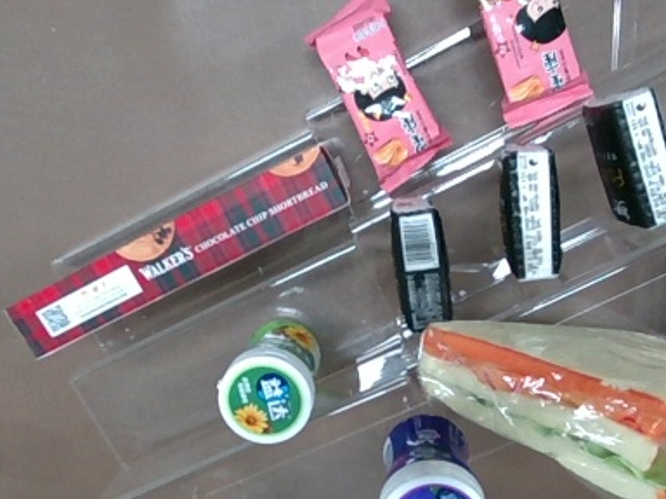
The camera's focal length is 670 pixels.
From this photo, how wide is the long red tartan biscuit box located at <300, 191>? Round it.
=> 4 cm
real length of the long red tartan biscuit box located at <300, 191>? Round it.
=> 24 cm
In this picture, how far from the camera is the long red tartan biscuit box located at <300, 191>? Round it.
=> 41 cm
